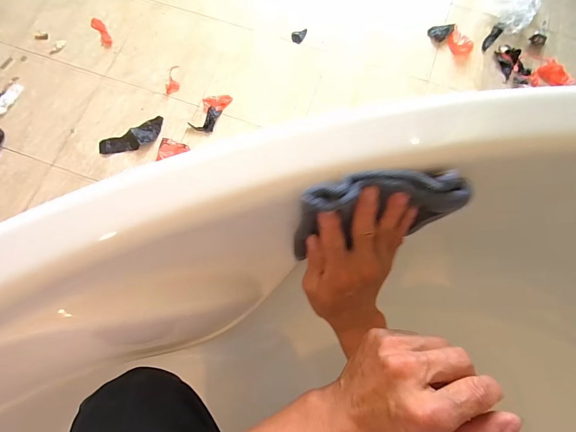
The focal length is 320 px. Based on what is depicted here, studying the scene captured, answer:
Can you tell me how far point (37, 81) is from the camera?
90.7cm

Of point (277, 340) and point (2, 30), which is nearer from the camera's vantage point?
point (277, 340)

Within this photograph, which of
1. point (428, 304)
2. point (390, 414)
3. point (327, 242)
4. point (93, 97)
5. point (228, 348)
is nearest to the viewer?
point (390, 414)

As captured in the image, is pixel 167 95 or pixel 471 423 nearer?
pixel 471 423

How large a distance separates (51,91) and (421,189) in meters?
1.05

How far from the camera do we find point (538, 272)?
2.239 feet

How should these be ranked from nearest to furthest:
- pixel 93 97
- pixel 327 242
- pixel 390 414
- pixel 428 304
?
pixel 390 414 < pixel 327 242 < pixel 428 304 < pixel 93 97

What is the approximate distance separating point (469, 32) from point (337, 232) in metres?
1.05

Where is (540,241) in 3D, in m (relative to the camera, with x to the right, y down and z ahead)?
(0.553, 0.055, 0.694)

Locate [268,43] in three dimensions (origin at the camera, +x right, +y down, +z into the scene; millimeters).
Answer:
(-59, -518, 954)

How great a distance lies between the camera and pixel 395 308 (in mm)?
842

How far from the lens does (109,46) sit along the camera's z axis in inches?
36.93

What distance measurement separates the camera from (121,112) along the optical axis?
2.906 feet

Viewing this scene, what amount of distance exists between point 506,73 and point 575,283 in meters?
0.61

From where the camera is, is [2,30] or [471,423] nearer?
[471,423]

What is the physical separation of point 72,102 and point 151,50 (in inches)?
10.55

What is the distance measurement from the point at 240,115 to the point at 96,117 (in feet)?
1.30

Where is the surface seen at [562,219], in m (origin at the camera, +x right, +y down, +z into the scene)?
(0.595, 0.008, 0.688)

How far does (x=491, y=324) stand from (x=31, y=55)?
4.585 feet

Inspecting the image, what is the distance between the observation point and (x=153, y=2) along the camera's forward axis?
0.97 meters

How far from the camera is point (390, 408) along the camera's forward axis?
0.21m

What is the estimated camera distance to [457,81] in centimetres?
91.6

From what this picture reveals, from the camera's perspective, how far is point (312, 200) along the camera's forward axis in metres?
0.23
